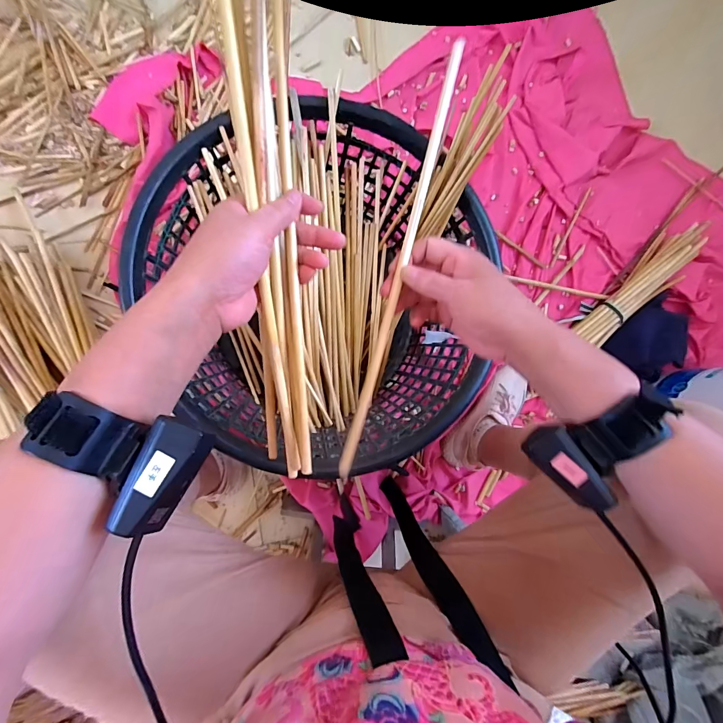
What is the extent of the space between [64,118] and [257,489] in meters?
0.750

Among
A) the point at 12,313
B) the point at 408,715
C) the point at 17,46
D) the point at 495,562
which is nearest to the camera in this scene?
the point at 408,715

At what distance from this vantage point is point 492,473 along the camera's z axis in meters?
0.753

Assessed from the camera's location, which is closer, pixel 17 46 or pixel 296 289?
pixel 296 289

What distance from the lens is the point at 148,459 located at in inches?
8.44

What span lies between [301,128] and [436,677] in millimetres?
587

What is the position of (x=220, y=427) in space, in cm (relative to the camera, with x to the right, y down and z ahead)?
(-18.2, 8.6, 47.6)

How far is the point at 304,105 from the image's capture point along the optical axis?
49.9 centimetres

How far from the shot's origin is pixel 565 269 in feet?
2.562

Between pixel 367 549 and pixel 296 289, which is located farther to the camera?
pixel 367 549

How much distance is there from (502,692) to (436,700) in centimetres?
4.1

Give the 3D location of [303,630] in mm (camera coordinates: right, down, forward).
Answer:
(-54, 250, 343)

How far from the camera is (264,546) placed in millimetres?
686

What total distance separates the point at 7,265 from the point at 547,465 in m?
0.807

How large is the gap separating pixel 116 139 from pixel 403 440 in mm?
731

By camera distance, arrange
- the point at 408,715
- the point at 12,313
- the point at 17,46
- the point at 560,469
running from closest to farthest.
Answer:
1. the point at 408,715
2. the point at 560,469
3. the point at 12,313
4. the point at 17,46

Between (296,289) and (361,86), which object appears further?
(361,86)

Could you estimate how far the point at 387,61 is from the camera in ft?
2.496

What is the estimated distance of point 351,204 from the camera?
564 millimetres

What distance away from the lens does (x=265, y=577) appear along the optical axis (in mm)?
380

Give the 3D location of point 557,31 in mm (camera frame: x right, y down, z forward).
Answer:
(422, -712, 795)

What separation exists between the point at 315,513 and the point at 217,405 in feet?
0.904

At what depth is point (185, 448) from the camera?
0.218m
